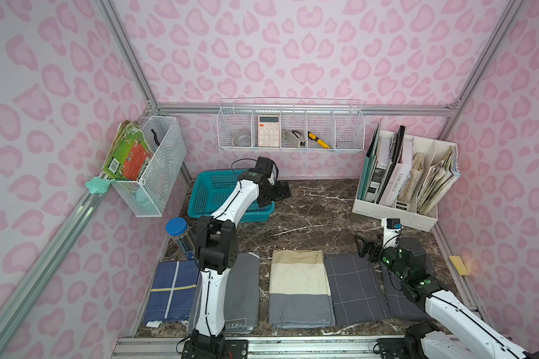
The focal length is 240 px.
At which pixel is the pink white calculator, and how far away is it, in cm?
(268, 136), 96.8 cm
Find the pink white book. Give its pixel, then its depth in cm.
(391, 192), 101.0 cm
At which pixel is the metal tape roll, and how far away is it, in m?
(244, 141), 0.987 m
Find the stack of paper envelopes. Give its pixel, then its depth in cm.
(435, 181), 93.7 cm
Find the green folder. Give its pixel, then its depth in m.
(369, 163), 0.894 m
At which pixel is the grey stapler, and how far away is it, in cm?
(296, 140), 91.3 cm
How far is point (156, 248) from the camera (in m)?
1.01
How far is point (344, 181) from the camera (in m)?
1.23
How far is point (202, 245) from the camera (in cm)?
59.7
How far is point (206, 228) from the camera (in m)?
0.58
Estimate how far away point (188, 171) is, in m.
1.24
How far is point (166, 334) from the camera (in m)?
0.79
